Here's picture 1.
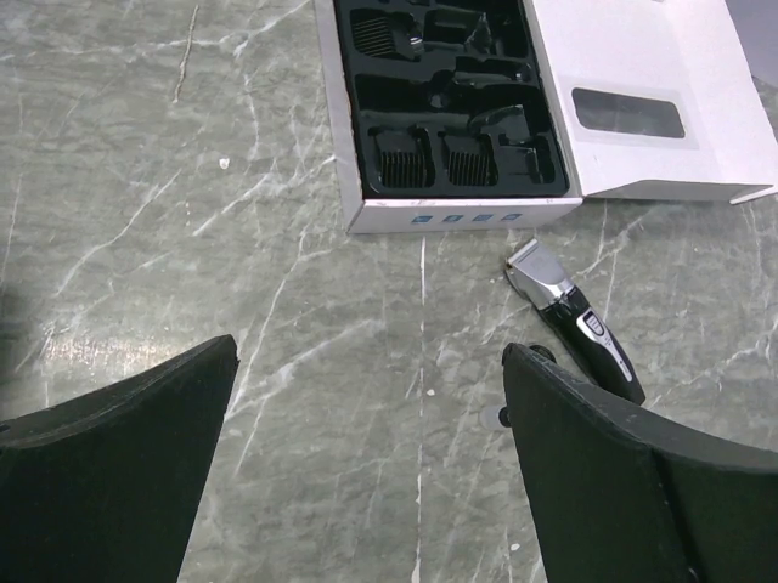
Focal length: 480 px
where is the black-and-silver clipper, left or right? Right.
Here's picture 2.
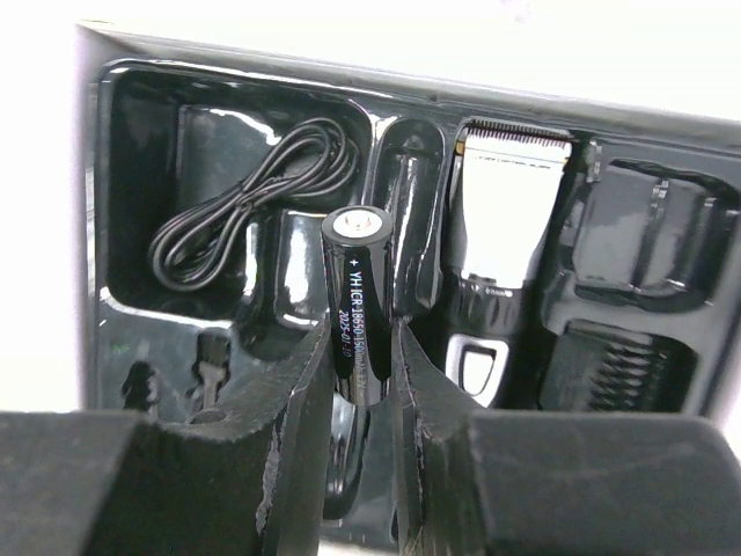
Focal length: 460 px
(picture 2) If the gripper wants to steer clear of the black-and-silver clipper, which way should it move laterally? Left.
